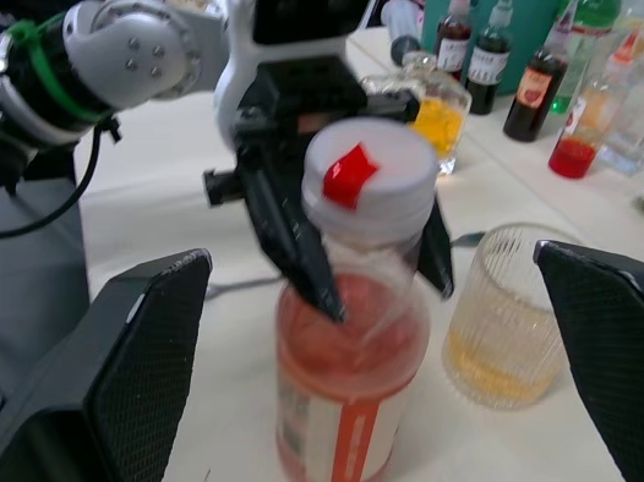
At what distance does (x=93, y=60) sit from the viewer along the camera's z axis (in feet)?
0.79

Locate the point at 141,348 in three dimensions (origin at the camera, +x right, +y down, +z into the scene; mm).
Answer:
(-25, 15, 68)

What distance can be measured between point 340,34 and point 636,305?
151mm

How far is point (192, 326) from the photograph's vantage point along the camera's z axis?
90mm

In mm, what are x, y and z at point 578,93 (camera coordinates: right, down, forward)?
(246, -141, 450)

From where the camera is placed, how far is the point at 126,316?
0.07 m

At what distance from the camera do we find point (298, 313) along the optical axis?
0.17m

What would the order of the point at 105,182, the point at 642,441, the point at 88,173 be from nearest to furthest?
the point at 642,441, the point at 88,173, the point at 105,182

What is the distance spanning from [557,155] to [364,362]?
0.40 metres

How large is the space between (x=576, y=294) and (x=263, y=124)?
12.8 cm

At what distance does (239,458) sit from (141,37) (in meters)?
0.22

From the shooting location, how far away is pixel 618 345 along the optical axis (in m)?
0.07

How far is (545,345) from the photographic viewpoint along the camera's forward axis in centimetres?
24.1

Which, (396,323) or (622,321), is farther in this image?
(396,323)

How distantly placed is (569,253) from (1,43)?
292 mm

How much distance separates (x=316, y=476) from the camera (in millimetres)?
225

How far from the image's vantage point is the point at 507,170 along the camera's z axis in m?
0.48

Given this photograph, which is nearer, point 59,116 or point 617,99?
point 59,116

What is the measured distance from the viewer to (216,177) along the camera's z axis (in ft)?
0.64

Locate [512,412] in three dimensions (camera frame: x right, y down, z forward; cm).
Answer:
(11.5, 10.4, 29.2)

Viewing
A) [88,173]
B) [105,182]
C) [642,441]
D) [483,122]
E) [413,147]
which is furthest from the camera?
[483,122]

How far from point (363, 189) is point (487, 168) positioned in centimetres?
39.8

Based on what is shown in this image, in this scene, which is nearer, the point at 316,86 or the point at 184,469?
the point at 316,86
